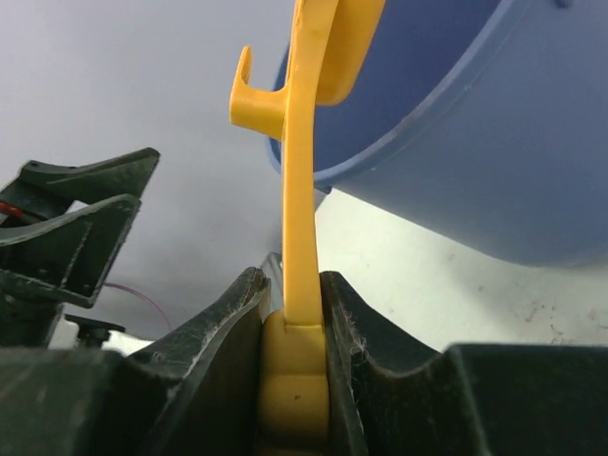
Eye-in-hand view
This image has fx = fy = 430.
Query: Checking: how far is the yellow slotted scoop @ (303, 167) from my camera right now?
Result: about 13 cm
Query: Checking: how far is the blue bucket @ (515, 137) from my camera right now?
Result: about 22 cm
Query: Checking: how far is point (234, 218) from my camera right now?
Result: about 79 cm
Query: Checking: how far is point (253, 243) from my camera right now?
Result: about 84 cm
